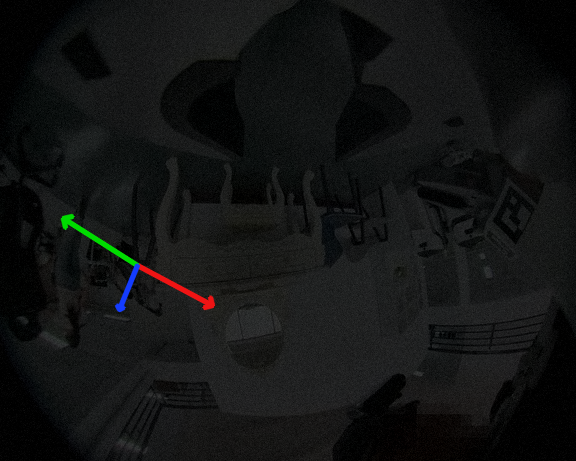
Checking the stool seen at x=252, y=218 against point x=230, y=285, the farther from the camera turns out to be the stool seen at x=252, y=218.
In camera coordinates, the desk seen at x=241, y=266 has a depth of 62.9cm.
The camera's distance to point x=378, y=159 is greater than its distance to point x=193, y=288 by 37.1cm.
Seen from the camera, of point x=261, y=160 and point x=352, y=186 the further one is point x=352, y=186.
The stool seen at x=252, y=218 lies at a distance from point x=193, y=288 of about 44.9cm.
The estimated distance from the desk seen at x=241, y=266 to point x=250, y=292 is 38.7cm.
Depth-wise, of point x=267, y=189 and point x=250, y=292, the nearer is point x=250, y=292.
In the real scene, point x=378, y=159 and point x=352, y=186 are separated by 30.8cm, point to point.
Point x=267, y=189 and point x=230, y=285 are 75.4cm apart.
